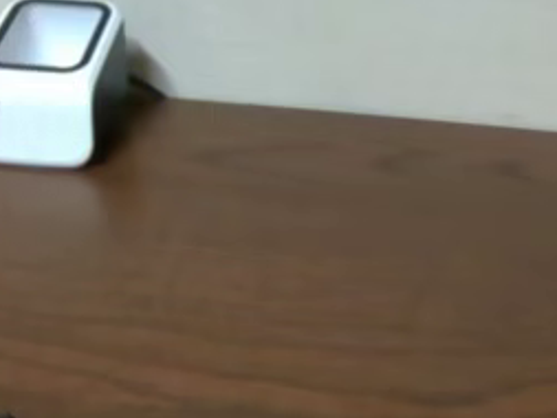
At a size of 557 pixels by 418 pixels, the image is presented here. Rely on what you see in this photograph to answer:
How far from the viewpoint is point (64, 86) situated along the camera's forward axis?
484mm

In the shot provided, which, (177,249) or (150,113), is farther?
(150,113)

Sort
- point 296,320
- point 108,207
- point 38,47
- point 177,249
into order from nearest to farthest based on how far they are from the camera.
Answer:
point 296,320
point 177,249
point 108,207
point 38,47

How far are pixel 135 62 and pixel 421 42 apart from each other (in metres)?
0.235

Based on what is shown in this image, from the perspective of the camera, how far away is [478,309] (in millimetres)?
376

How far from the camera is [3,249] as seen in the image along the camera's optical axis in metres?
0.426

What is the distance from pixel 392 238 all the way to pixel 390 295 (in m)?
0.057

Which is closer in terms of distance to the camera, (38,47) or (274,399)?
(274,399)

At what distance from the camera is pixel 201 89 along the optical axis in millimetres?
612

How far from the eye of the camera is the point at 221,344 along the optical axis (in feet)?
1.166

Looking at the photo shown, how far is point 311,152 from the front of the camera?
1.754 ft

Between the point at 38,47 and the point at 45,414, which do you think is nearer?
the point at 45,414

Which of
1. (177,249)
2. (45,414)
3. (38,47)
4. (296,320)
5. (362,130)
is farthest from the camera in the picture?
(362,130)

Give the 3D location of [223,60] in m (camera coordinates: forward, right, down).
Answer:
(0.597, -0.043, -0.121)

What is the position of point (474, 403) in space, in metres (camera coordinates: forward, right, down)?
(0.316, 0.089, 0.089)

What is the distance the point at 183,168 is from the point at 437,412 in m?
0.268

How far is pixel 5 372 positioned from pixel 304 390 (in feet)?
0.442

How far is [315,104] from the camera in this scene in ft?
1.975

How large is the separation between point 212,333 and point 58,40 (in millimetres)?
268

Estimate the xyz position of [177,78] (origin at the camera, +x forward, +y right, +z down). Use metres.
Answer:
(0.611, -0.082, -0.108)

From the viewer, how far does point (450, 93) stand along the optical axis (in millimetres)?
576

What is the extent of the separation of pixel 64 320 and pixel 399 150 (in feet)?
0.902

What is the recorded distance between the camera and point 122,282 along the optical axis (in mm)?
399
